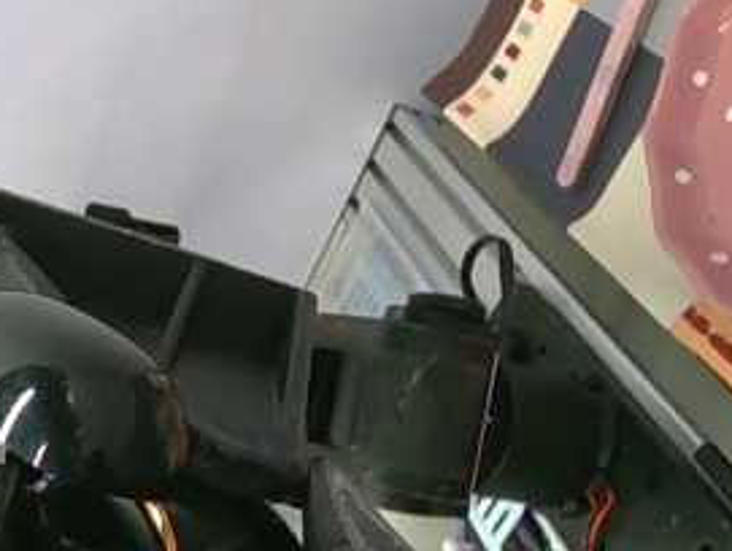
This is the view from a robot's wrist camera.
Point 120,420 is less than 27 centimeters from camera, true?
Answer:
Yes
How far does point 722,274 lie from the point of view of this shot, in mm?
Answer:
452 millimeters
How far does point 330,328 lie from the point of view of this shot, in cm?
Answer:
43.7 centimeters
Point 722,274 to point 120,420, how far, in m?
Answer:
0.376 meters
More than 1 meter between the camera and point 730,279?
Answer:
No
